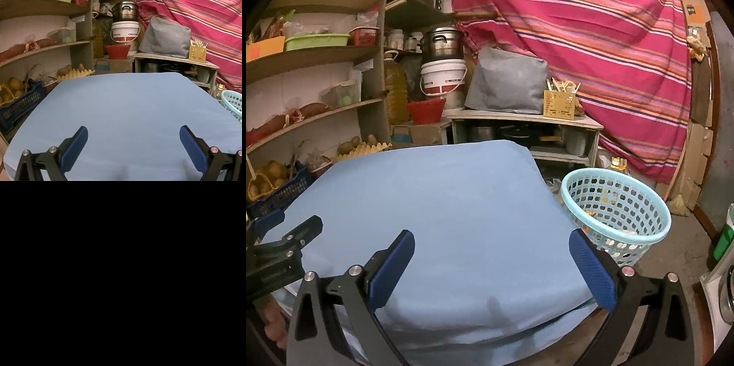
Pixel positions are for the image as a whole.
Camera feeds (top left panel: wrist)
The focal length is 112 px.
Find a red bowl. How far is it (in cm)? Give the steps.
Position in the image: (117, 50)
Edges: (107, 52), (129, 51)
Size in pixels = √((129 − 107)² + (52 − 51)²) = 22 px
Actual size ≈ 18.7 cm
Depth = focal length × actual size ÷ size in pixels = 112 × 18.7 ÷ 22 = 95.2 cm
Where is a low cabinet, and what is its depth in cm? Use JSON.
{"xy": [174, 65], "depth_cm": 98.7}
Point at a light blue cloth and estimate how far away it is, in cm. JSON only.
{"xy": [125, 105], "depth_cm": 34.8}
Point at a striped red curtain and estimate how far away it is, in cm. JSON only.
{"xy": [215, 20], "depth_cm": 81.0}
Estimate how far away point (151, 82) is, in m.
0.513
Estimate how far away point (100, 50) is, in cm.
102.6
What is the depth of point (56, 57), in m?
0.745
